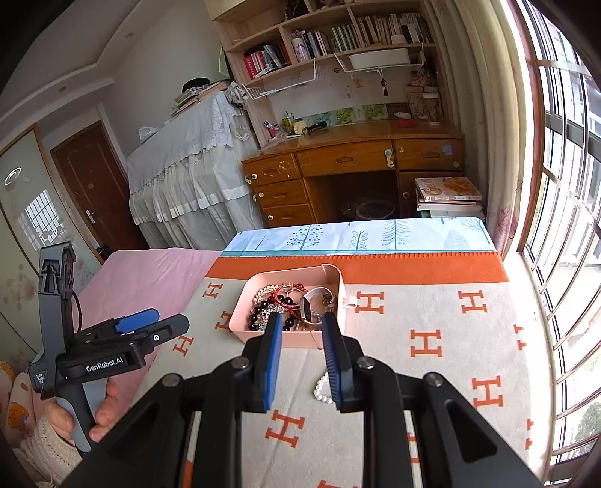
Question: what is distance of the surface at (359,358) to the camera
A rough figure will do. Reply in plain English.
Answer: I'd say 79 mm.

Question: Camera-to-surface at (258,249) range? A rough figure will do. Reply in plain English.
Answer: I'd estimate 566 mm.

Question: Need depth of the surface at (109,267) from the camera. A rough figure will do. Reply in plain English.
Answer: The surface at (109,267) sits about 1268 mm away.

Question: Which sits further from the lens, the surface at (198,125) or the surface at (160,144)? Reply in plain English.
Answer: I think the surface at (160,144).

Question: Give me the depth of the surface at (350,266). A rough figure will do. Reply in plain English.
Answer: Somewhere near 424 mm.

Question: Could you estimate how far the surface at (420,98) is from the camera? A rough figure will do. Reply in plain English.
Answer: 916 mm.

